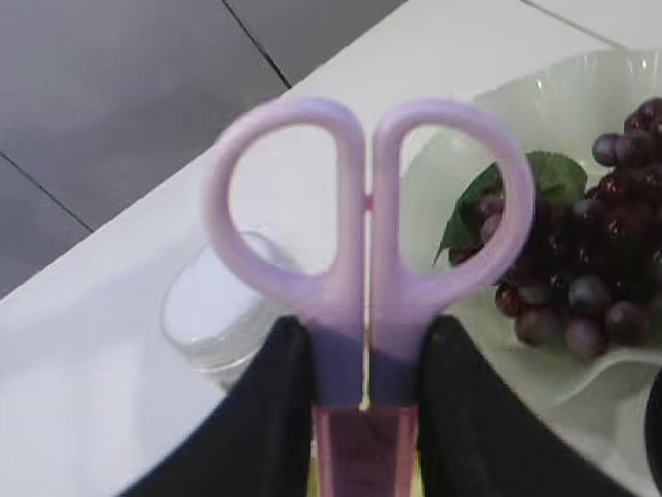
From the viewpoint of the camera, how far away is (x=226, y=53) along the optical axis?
103.6cm

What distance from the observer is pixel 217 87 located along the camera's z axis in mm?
1066

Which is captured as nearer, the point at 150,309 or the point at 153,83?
the point at 150,309

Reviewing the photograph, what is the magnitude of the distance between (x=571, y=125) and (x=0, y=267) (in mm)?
1052

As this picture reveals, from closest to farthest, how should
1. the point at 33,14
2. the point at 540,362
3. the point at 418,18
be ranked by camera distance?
the point at 540,362, the point at 418,18, the point at 33,14

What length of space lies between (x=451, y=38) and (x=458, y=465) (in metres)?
0.566

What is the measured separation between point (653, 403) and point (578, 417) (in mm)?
122

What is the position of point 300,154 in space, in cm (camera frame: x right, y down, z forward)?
(-2.8, -8.7, 61.2)

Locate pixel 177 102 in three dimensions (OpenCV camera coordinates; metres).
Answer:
(-0.243, -0.232, 1.065)

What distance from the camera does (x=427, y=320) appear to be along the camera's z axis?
112 mm

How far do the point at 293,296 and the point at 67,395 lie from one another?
0.522 m

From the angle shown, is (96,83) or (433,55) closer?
(433,55)

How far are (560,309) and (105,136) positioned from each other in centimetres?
91.7

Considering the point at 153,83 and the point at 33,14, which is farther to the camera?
the point at 153,83

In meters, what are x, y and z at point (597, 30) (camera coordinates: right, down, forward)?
(0.207, -0.169, 0.500)

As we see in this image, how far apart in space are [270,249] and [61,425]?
42.9 centimetres

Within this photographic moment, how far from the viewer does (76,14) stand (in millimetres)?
943

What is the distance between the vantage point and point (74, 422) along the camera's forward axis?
54.7cm

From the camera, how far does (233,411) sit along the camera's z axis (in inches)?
3.49

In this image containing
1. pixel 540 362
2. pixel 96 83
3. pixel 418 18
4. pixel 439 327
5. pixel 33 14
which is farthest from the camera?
pixel 96 83

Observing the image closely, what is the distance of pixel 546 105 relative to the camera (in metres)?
0.418

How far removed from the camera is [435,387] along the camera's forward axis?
0.323 ft

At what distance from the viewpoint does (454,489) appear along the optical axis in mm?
87
